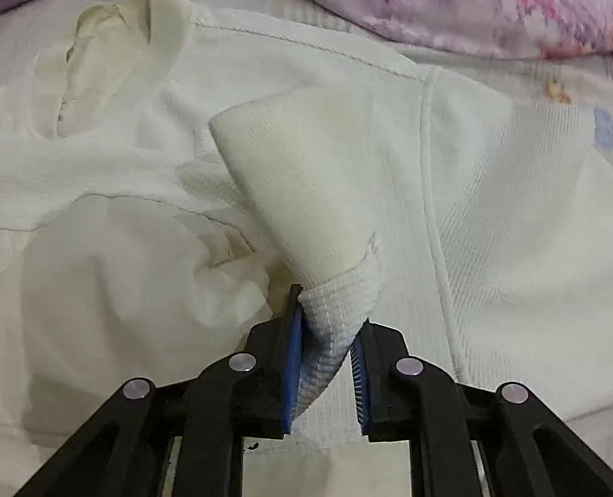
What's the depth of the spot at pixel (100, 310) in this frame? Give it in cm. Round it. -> Approximately 16 cm.
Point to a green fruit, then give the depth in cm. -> I'd need a view that shows the green fruit, and this one doesn't.
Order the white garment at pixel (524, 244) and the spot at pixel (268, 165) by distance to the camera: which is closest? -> It's the spot at pixel (268, 165).
